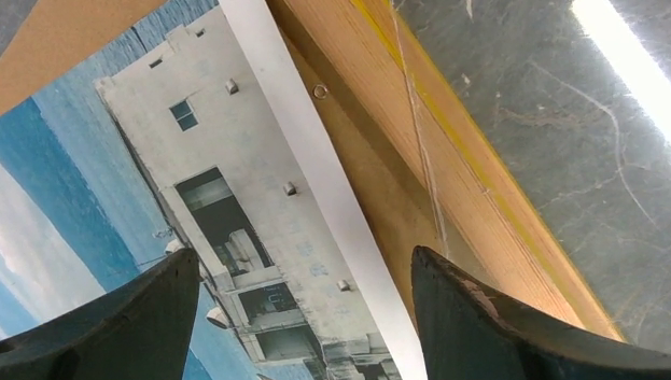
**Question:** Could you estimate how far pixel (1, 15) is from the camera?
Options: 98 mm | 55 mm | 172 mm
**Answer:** 172 mm

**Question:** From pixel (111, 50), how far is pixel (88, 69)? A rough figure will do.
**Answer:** 14 mm

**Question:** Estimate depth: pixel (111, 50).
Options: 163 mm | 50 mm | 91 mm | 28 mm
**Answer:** 163 mm

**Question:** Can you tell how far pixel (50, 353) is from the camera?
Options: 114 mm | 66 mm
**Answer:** 66 mm

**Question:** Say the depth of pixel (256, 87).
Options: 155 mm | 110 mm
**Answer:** 155 mm

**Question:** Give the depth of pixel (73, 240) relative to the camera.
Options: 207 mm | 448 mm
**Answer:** 207 mm

